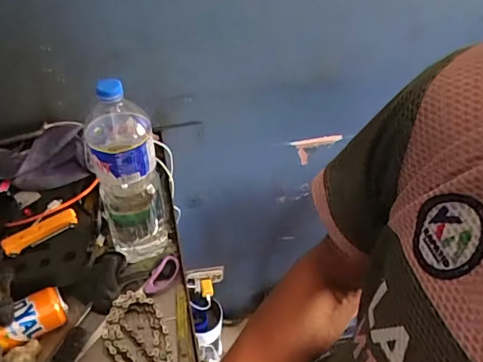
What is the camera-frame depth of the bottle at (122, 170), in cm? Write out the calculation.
Edge pixels: (101, 79), (152, 257)
Real span parallel to the image plane: about 27.3 cm
Span in the image = sqrt((152 - 101)^2 + (257 - 79)^2) = 185 px
Focal length: about 440 px
Distance = focal length * real span / span in the image = 440 * 27.3 / 185 = 64.9 cm
